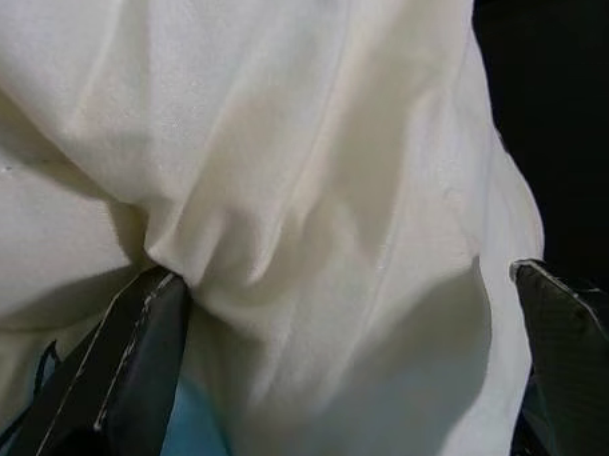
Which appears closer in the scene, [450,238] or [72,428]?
[72,428]

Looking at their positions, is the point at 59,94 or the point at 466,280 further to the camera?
the point at 466,280

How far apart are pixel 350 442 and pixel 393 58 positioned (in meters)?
0.079

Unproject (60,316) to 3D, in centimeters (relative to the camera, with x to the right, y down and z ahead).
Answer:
(-4.4, 1.6, 9.8)

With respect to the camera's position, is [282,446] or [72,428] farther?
[282,446]

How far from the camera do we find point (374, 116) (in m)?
0.109

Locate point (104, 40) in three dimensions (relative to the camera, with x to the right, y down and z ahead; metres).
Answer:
(-0.028, -0.026, 0.073)

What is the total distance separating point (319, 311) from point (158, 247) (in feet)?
0.099

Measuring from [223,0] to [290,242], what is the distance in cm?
4.3

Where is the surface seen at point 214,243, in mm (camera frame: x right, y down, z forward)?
(-16, 2, 94)

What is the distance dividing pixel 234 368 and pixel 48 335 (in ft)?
0.111

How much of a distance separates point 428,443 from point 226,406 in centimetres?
4.0

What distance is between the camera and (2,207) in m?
0.087

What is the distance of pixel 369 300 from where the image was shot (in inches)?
3.80

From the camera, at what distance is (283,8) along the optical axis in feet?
0.293

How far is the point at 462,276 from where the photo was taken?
11.1cm

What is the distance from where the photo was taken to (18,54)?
6.7 centimetres

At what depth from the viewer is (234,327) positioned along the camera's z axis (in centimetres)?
9.8

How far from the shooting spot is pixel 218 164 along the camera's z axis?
9.1cm

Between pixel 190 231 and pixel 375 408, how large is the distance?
4.8cm

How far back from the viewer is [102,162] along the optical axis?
8.1 cm
